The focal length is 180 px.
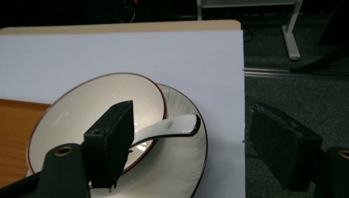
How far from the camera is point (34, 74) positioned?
352mm

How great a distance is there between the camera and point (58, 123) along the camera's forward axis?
0.551 ft

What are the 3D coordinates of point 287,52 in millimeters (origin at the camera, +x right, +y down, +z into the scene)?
(899, -371, 1419)

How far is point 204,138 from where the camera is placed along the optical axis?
0.188 m

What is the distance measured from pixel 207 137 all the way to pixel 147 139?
83 millimetres

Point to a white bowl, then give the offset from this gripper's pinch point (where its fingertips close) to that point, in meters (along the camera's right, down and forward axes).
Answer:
[82, 111], offset (-0.104, 0.007, 0.074)

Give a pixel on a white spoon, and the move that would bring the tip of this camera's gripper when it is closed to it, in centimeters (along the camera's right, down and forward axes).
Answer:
(173, 125), offset (-0.9, 1.1, 0.6)

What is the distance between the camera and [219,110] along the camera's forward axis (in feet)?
0.763

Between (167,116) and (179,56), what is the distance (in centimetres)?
19.8

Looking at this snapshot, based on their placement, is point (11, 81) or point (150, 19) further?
point (150, 19)

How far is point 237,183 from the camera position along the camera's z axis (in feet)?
0.562

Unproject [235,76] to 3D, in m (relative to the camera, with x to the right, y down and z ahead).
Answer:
(0.094, -0.034, 0.273)

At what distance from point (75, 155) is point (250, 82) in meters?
1.329

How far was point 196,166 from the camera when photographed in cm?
16.8

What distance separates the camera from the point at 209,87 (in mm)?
263

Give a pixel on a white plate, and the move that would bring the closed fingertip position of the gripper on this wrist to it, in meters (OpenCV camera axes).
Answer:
(181, 164), offset (-0.002, 0.058, 0.064)

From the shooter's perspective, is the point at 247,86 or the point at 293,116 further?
the point at 247,86

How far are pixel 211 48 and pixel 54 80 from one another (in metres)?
0.297

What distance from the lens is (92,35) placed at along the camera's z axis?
438 millimetres

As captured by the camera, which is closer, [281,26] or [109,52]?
[109,52]
